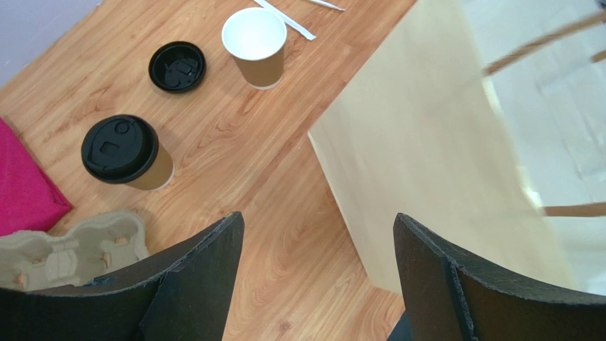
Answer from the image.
distance left right from fingers to the lidded coffee cup near column 123, row 152?
Measured left/right from the fingertips, the lidded coffee cup near column 123, row 152 sits 0.232 m to the left.
Is the gripper going to be short of the lidded coffee cup near column 123, row 152 even after moving 0.12 m in the direction it points? (yes/no)
Yes.
